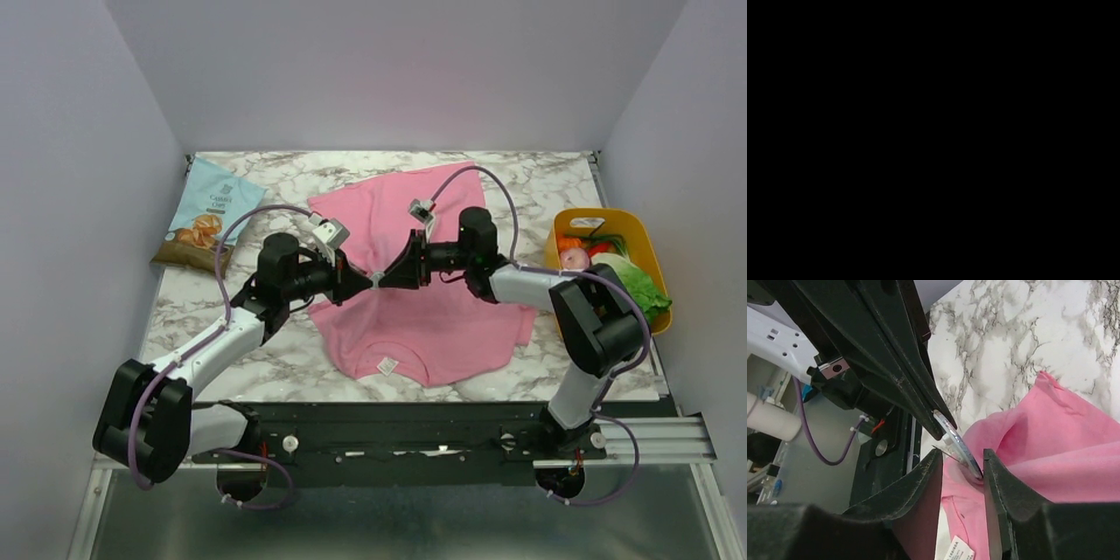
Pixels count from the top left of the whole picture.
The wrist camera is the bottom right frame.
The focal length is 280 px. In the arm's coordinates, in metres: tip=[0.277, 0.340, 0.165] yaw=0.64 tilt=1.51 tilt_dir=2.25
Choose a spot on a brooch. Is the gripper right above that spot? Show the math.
Brooch: pixel (956, 440)
Where the gripper would land: (962, 455)
Offset right in the image ~ 0.004 m
Offset up in the image ~ 0.002 m
Image right, in the arm's axes = (cos(yaw), sin(yaw)) = (cos(0.64), sin(0.64)) = (0.802, 0.597)
Image up, in the arm's axes = (-sin(yaw), cos(yaw)) = (-0.597, 0.802)
Move = offset right * image right + offset up * image up = 0.004 * (0.802, 0.597) + 0.002 * (-0.597, 0.802) = (0.002, 0.004) m
Target = tip + move = (0.277, 0.340) + (0.002, 0.004) = (0.279, 0.344) m
Length of the move = sqrt(0.002**2 + 0.004**2) = 0.004 m
Lined up (within 0.02 m)? 0.004 < 0.02, so yes
